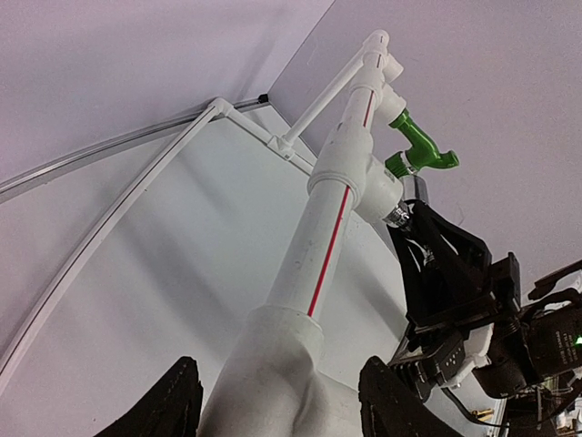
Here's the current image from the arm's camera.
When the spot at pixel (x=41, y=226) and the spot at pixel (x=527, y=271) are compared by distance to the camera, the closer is the spot at pixel (x=41, y=226).
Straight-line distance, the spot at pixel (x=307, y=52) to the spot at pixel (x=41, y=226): 29.0 in.
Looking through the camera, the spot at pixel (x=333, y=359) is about 22.1 in away.
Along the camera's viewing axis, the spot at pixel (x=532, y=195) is 21.7 in out.
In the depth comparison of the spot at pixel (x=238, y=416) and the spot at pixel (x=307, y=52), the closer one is the spot at pixel (x=238, y=416).
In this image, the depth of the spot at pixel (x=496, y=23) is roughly 17.8 in.
